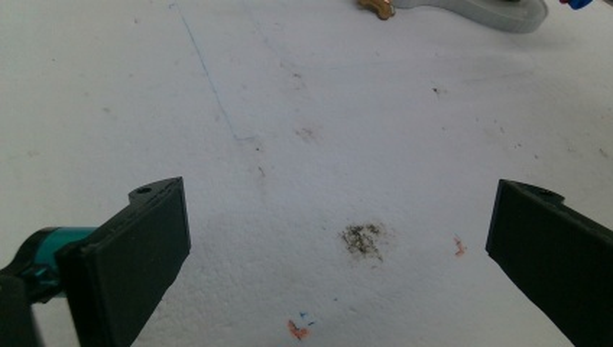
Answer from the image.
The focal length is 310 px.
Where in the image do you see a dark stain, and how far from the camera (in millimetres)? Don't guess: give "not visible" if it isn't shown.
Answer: (365,240), 160 millimeters
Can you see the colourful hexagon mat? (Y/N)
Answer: N
